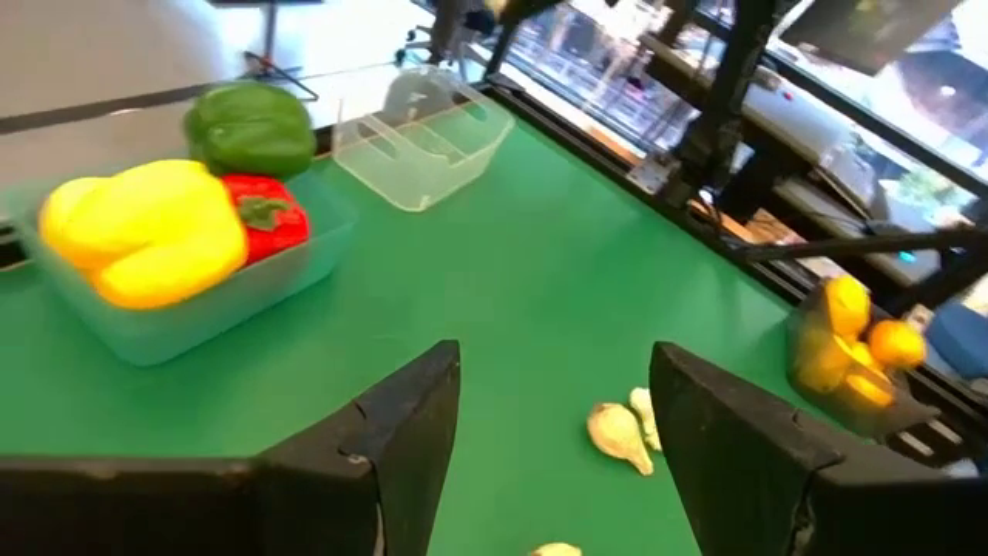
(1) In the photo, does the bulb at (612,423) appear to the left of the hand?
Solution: no
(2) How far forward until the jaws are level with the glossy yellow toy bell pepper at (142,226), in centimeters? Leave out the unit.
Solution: 14.4
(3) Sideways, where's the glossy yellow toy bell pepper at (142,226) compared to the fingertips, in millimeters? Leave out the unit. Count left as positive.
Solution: +188
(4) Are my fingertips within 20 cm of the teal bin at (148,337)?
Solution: no
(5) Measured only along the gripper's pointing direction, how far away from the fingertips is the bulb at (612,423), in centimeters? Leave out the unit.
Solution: 25.5
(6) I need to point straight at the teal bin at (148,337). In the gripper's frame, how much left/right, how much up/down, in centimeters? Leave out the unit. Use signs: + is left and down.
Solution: +22.2, +7.7
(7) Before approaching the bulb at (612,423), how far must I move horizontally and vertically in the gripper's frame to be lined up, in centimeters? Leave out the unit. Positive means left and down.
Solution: -8.3, +19.7
